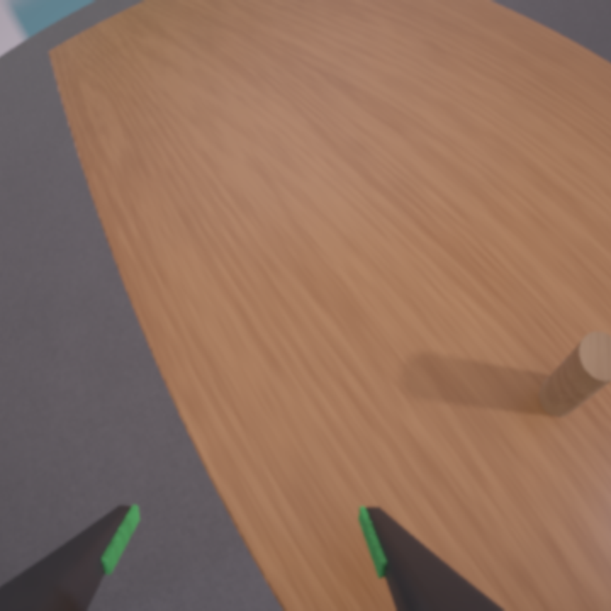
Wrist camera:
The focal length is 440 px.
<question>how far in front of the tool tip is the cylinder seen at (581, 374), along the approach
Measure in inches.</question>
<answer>0.9 inches.</answer>
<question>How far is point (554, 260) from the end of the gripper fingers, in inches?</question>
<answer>9.7 inches.</answer>
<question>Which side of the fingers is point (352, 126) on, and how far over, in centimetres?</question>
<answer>7.7 centimetres right.</answer>
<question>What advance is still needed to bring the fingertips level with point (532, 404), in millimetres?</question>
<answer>68 millimetres.</answer>
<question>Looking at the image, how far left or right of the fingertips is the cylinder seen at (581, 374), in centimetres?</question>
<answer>14.8 centimetres right.</answer>
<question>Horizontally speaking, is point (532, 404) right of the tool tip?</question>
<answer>Yes.</answer>
